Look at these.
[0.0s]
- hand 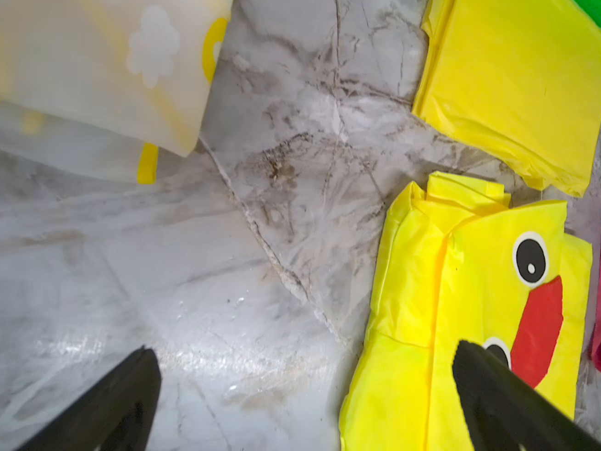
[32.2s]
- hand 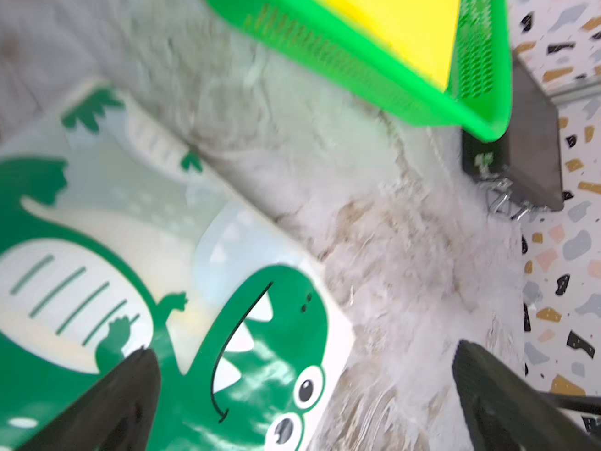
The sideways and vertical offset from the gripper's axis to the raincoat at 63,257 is 4.2 in left and 0.0 in up.
